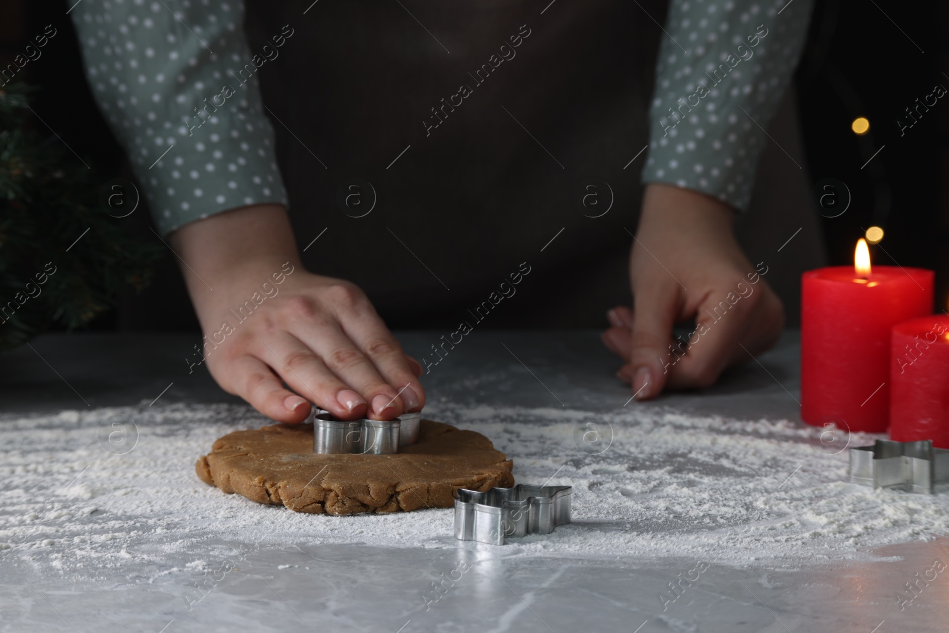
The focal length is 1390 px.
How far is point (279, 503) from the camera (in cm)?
72.4
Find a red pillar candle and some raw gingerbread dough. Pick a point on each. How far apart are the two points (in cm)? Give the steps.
Red pillar candle: at (854, 338), depth ≈ 84.0 cm
Raw gingerbread dough: at (354, 476), depth ≈ 71.9 cm
Offset in the image plane ≈ 30.0 cm
Depth offset = 84.0 − 71.9 = 12.1 cm
Distance = √(offset in the image plane² + depth offset²) = √(30.0² + 12.1²) = 32.3 cm
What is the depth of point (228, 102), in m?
0.91
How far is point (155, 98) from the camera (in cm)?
90.1
